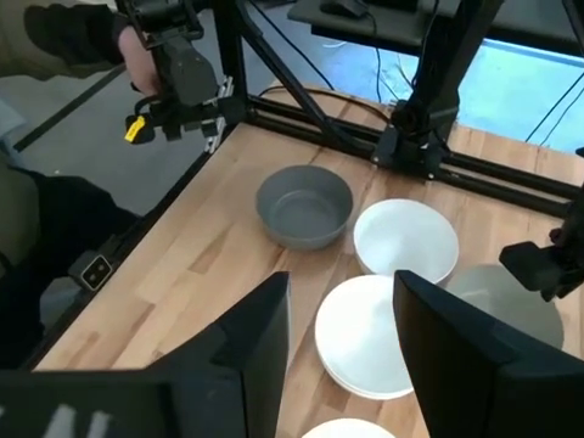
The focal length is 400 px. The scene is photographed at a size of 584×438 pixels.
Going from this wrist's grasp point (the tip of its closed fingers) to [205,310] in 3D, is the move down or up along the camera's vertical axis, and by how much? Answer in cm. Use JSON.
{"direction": "down", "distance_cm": 11.9}

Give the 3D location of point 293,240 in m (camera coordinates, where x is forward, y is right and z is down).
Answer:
(0.622, 0.004, 0.033)

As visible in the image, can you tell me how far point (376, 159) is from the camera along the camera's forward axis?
2.477ft

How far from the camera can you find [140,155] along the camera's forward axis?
2053mm

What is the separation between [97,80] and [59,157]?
2.195 feet

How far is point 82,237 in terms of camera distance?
3.145 feet

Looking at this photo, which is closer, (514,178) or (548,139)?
(514,178)

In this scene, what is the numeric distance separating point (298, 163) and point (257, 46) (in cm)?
22.7

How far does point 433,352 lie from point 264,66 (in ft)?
2.80

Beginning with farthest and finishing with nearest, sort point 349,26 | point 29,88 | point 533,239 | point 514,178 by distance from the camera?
point 29,88, point 349,26, point 514,178, point 533,239

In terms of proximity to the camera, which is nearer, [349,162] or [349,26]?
[349,162]

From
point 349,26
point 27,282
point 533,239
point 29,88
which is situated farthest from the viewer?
point 29,88

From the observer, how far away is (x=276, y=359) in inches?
3.29

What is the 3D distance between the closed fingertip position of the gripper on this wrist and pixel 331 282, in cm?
52.3

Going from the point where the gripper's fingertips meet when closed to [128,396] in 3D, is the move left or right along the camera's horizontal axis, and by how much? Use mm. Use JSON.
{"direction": "left", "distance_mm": 30}

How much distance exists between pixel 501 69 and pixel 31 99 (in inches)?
115.05

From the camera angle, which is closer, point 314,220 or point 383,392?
point 383,392

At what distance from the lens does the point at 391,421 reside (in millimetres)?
497

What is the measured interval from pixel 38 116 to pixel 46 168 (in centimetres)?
43.7

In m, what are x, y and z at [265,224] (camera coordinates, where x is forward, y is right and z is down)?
(0.639, -0.041, 0.009)

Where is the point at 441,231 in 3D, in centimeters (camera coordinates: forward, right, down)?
(61.8, 23.8, 2.0)

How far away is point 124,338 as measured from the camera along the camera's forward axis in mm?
568

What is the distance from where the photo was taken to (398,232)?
0.64 metres

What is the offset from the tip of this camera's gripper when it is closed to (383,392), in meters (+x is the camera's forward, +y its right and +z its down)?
(0.369, 0.098, 0.195)

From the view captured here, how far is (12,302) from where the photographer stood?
0.86 metres

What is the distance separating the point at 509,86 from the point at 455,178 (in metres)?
2.12

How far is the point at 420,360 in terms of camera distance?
85mm
